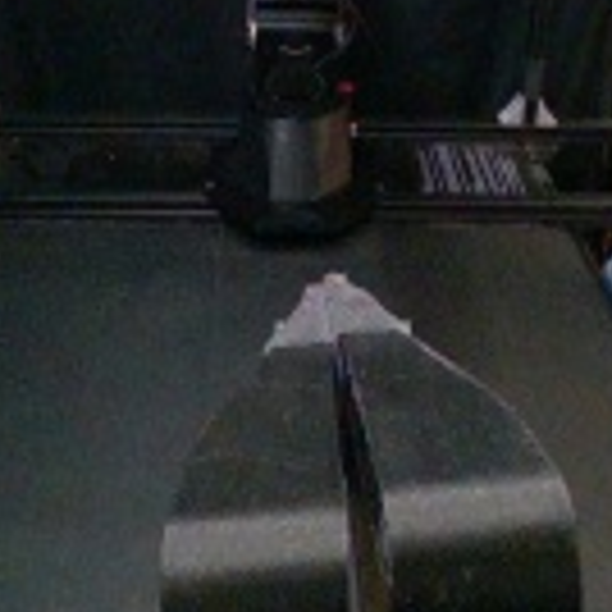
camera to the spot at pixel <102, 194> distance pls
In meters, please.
Approx. 0.766m.
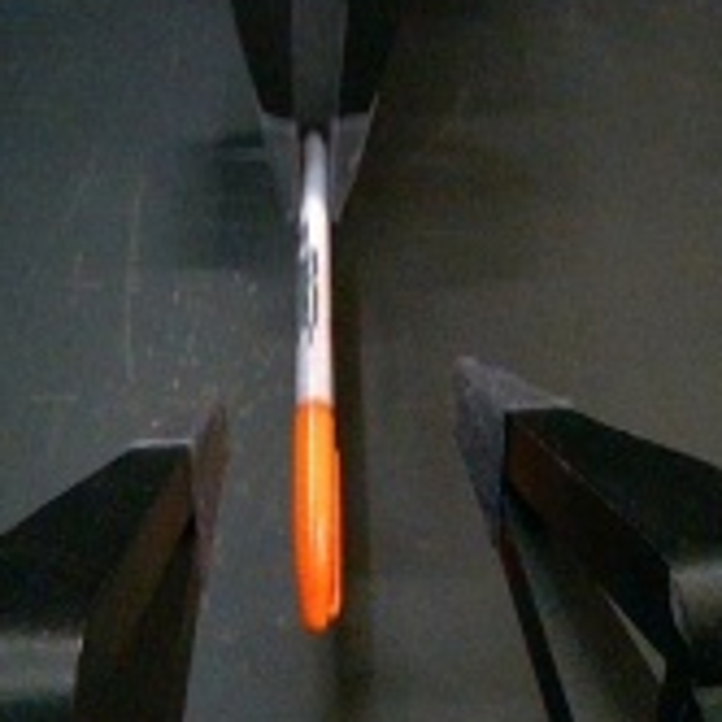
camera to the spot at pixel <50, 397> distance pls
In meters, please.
Approx. 0.254m.
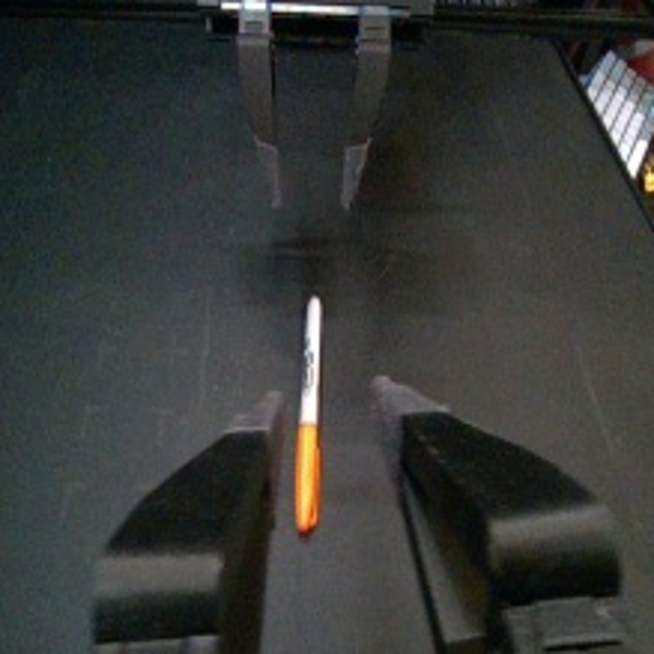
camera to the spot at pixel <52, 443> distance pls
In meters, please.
Approx. 0.293m.
